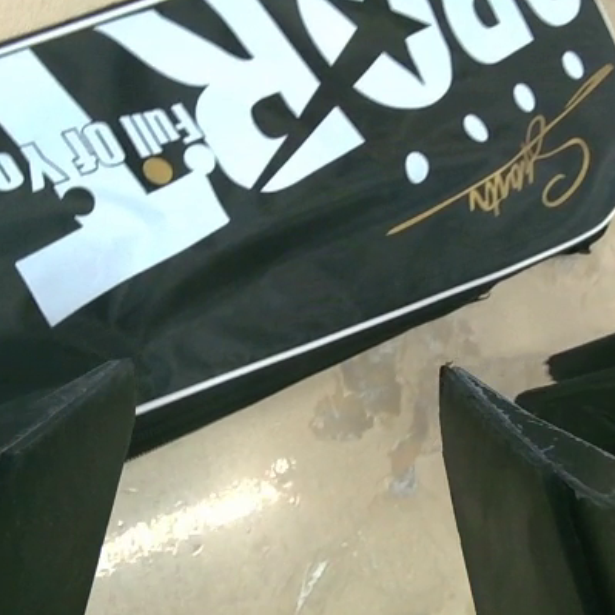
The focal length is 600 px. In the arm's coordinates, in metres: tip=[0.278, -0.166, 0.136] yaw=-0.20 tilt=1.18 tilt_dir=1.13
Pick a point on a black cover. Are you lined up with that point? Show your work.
Black cover: pixel (221, 181)
Going straight down, the gripper lands at: (160, 403)
Offset right in the image ≈ 0.013 m
Offset up in the image ≈ 0.088 m
Image right, in the arm's axes = (cos(yaw), sin(yaw)) = (cos(-0.20), sin(-0.20)) = (0.980, -0.199)
Image up, in the arm's axes = (-sin(yaw), cos(yaw)) = (0.199, 0.980)
Move = offset right * image right + offset up * image up = 0.013 * (0.980, -0.199) + 0.088 * (0.199, 0.980) = (0.030, 0.084) m
Target = tip + move = (0.278, -0.166) + (0.030, 0.084) = (0.308, -0.082) m
Distance to move = sqrt(0.030^2 + 0.084^2) = 0.089 m
Lined up (within 0.02 m)? 0.089 >= 0.02, so no
